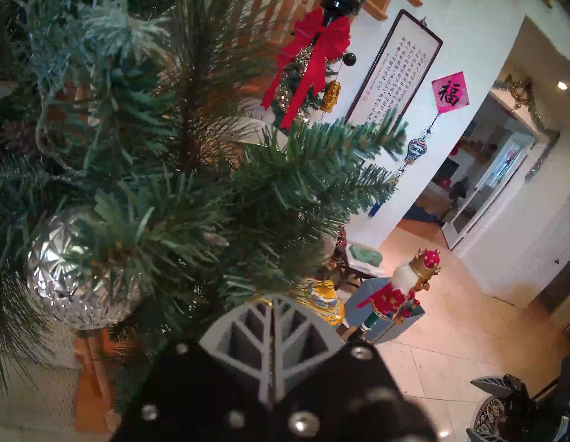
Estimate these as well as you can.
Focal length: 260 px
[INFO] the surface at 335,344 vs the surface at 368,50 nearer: The surface at 335,344.
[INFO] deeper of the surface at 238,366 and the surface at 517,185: The surface at 517,185.
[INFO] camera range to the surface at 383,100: 147 cm.
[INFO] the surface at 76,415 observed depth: 63 cm.
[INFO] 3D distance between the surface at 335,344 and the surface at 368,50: 161 cm.
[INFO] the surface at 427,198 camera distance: 390 cm.
